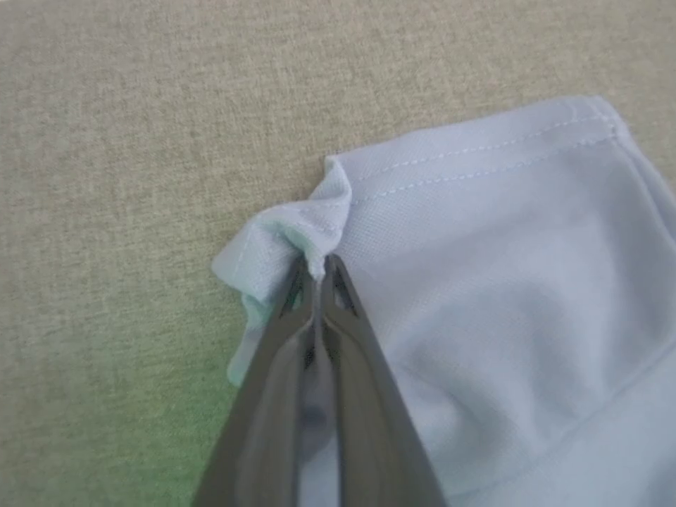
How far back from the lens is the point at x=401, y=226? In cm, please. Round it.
The camera is 11 centimetres from the point at x=401, y=226.
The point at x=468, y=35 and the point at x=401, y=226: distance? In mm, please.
I get 69 millimetres.
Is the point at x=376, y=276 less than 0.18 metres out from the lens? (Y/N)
Y
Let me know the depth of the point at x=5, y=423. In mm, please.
It's 90 millimetres away.
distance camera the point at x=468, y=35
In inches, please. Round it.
Looks like 5 inches.
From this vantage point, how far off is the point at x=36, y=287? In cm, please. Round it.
The point at x=36, y=287 sits about 9 centimetres away.
